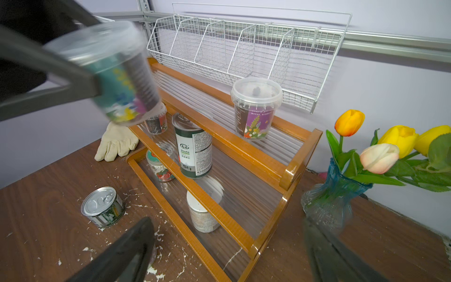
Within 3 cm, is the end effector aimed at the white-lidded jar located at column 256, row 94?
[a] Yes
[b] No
b
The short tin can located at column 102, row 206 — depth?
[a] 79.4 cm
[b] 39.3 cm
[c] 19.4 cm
b
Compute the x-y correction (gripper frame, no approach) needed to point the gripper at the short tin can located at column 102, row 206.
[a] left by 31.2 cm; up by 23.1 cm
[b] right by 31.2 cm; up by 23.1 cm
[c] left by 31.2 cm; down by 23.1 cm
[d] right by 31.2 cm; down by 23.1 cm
c
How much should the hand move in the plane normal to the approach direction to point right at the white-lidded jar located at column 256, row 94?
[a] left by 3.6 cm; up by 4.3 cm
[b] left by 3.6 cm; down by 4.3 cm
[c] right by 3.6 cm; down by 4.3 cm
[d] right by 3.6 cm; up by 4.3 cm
d
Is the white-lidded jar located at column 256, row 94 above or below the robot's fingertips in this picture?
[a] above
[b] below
a
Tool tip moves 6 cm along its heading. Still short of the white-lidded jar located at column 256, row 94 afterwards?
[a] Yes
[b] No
a
